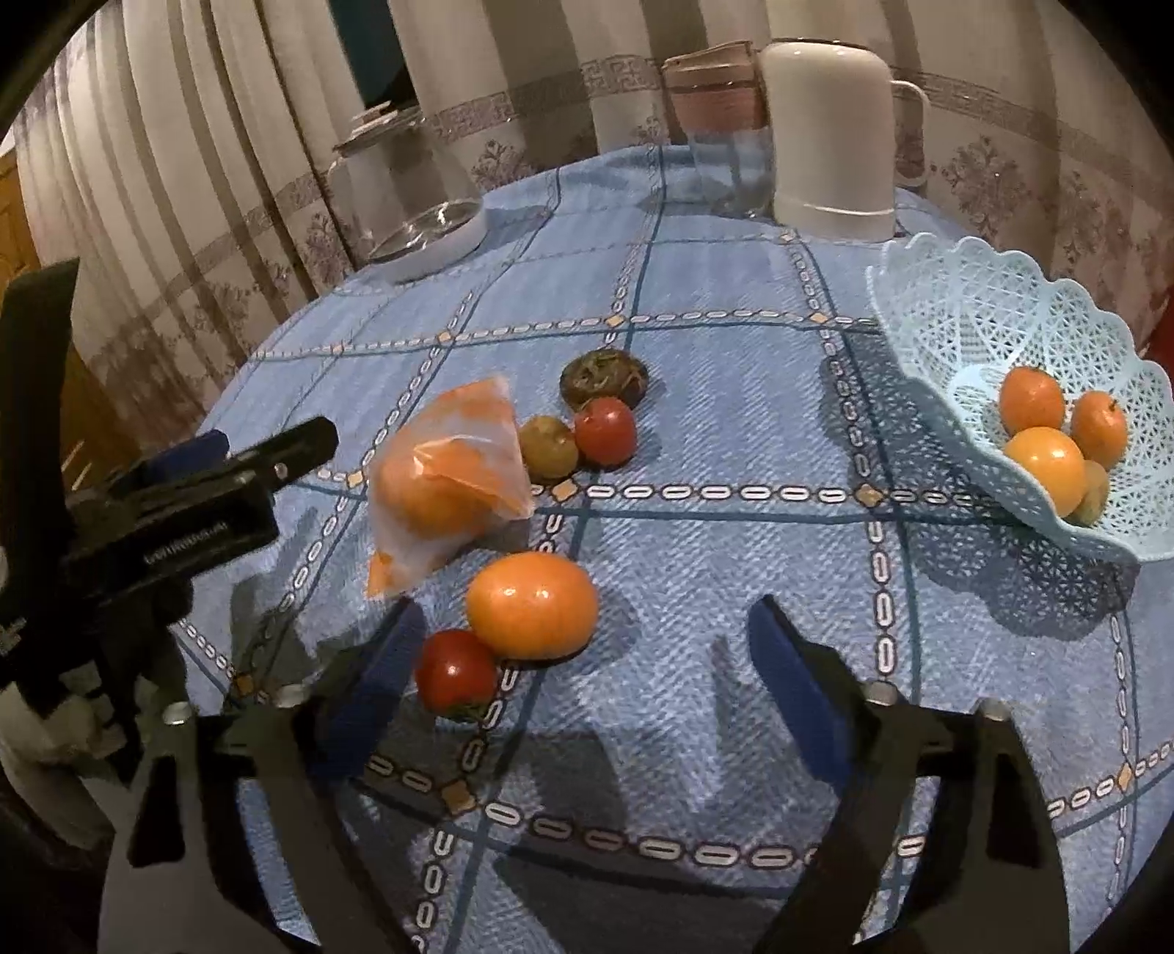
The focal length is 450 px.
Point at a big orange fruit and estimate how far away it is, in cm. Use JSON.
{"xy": [532, 606], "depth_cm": 12.8}
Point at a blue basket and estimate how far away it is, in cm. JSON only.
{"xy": [946, 293], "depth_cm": 17.9}
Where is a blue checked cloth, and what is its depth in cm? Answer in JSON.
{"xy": [698, 660], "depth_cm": 13.3}
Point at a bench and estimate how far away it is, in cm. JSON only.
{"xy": [698, 734], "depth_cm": 11.6}
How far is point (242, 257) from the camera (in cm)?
62.7
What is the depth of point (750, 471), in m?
0.175
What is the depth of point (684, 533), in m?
0.165
